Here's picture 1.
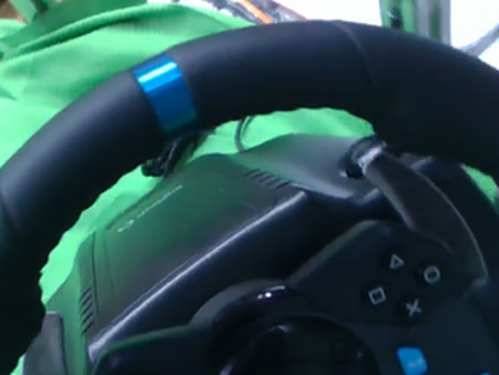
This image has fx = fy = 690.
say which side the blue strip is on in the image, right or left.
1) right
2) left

2

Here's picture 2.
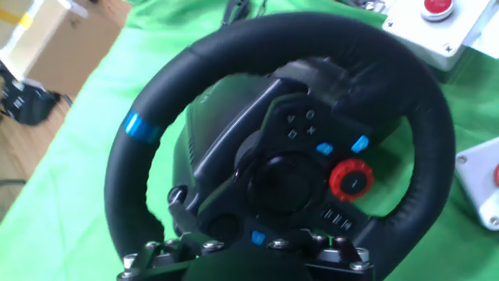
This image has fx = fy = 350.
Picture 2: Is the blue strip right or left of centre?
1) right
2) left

2

